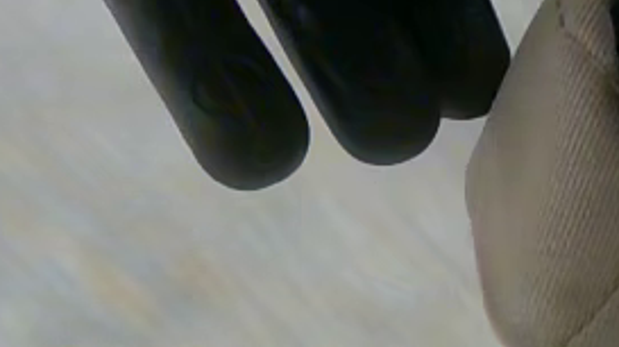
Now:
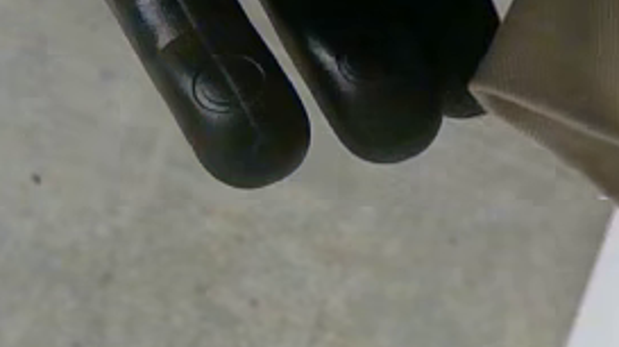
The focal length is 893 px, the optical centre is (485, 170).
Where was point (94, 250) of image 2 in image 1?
[389, 310]
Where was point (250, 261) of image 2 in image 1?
out of view
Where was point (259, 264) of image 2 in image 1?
out of view
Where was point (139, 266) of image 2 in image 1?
[411, 331]
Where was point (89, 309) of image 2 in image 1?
[372, 346]
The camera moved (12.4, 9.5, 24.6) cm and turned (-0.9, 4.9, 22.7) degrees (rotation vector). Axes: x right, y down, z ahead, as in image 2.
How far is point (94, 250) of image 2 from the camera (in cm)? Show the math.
In image 1: (389, 310)
Lens distortion: small
Without the rotation = (389, 310) rotated by (0.9, -4.9, -22.7) degrees = (373, 339)
Disparity in x = 373 − 94 = 279 px
Pixels from centre = 373 − 485 = -112 px
Depth = (focal length × move right − pixels from centre × move ahead) / disparity = (893 × 12.4 − (-112) × 24.6) / 279 = (11073.2 − (-2755.2)) / 279 = 13828.4 / 279 = 49.6 cm
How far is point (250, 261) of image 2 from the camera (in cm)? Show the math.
In image 1: out of view, so can't triangulate
Estimated depth ≈ 50.9 cm
